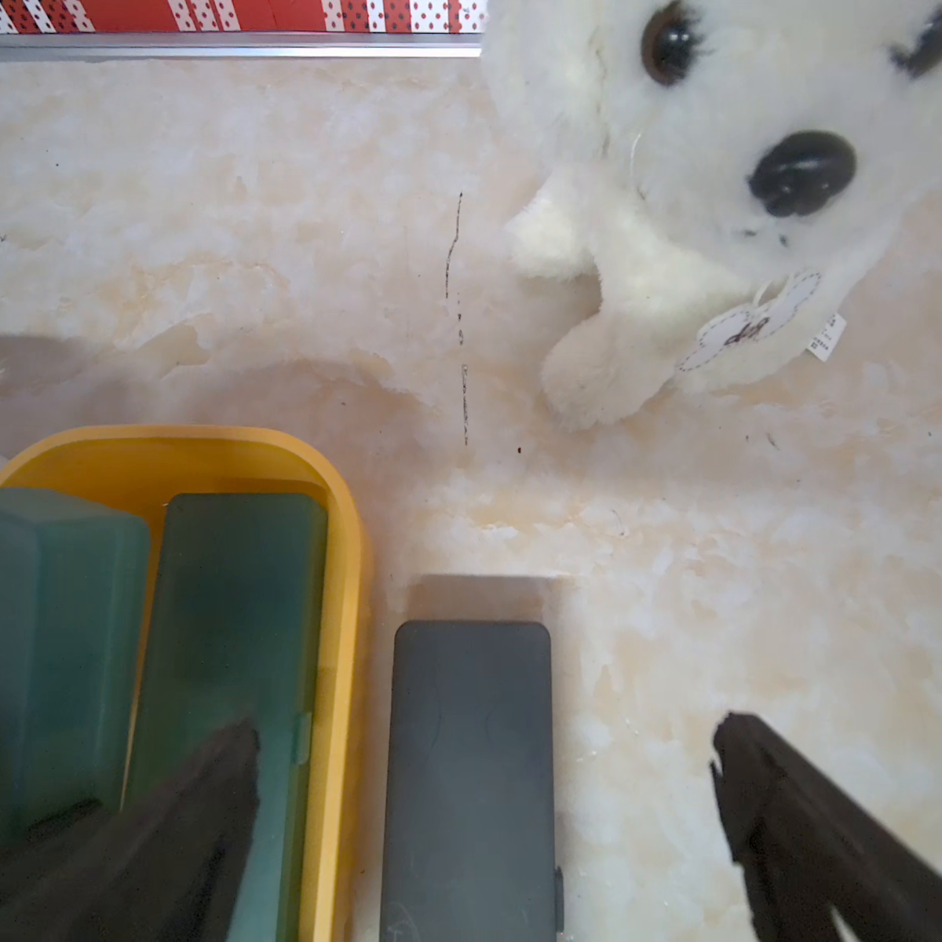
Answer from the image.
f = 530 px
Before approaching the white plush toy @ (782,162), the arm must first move 6.3 cm right and 9.1 cm up.
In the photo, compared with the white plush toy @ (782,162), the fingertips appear lower.
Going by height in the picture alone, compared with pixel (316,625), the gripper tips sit lower.
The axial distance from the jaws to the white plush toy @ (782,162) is 6.5 cm.
